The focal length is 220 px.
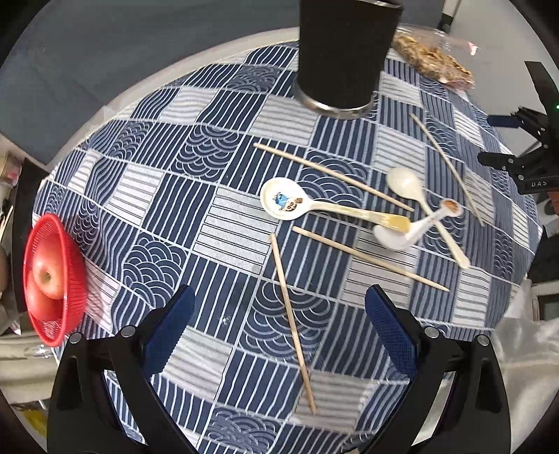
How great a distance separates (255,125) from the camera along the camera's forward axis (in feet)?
0.78

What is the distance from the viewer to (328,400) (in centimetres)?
15.7

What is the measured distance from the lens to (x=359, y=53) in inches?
5.86

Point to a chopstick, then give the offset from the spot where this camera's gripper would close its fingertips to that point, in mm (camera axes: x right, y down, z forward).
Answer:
[291, 321], offset (12, 49, 51)

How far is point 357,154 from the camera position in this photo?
0.22m

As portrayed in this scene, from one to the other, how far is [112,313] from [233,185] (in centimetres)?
21.0

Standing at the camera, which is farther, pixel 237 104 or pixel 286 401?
pixel 237 104

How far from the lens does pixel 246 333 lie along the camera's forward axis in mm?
180

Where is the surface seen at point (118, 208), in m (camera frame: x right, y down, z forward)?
(-0.202, -0.024, 0.216)

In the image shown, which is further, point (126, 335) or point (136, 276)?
point (136, 276)

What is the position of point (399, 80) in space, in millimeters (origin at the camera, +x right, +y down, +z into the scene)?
(210, -254, 263)

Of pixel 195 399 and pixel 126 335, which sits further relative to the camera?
pixel 195 399

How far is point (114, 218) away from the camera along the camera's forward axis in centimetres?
21.3

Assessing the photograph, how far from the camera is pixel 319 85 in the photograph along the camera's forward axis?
206 millimetres

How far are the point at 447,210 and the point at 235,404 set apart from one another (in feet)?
1.01

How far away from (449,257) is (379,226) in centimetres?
10.8

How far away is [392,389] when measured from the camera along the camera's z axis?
0.15 metres

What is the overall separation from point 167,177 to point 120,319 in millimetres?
177
